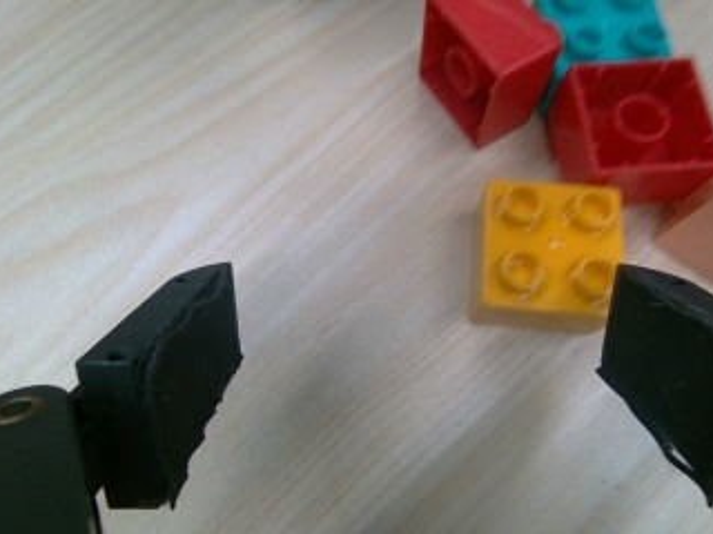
- Checking: how far is the teal brick near (602,27) from the point at (268,147)? Report lengths in centimetres.
- Approx. 9.7 cm
- Is the point at (121,374) out past 3 cm from the camera?
- Yes
- What depth does the camera see the point at (402,325) at? Report lengths in centimetres.
- Approx. 12.5 cm
- How far away from the viewer does the teal brick near (602,27) sit? Report lengths in centimetres.
- Approx. 12.4 cm
- Find the real distance, not the image one, between the point at (497,361) and the yellow brick near (551,252). Report lengths in centimetres.
- Approx. 3.1 cm
- Can you tell me whether the point at (388,515) or the point at (393,56) is closer to the camera?
- The point at (388,515)
- Where along the depth axis is the yellow brick near (551,252), counting from the camera? Report lengths in centimetres.
- Approx. 10.8 cm
- What is the depth value of the point at (497,361)? Report lengths in centimetres.
- Approx. 12.0 cm
